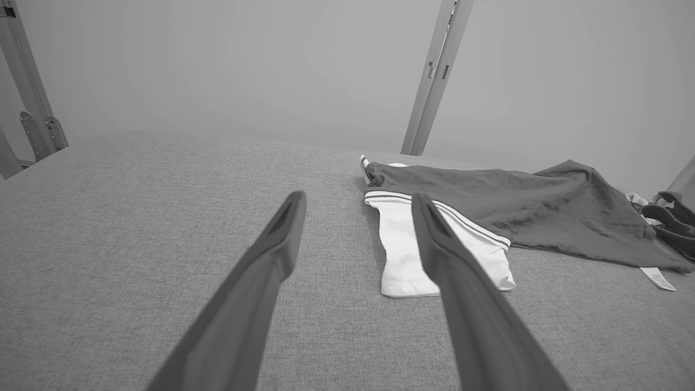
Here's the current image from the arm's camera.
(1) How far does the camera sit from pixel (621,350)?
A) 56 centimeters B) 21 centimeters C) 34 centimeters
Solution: B
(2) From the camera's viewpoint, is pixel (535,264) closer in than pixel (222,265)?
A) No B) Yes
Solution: A
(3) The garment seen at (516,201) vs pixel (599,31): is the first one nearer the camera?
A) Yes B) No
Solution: A
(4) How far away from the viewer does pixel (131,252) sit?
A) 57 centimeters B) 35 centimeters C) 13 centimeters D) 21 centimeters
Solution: D
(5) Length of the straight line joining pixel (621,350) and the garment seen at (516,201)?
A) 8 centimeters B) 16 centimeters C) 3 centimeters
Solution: B
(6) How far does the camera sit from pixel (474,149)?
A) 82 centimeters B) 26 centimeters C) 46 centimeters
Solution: A
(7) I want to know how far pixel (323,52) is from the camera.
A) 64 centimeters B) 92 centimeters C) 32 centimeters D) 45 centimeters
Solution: A
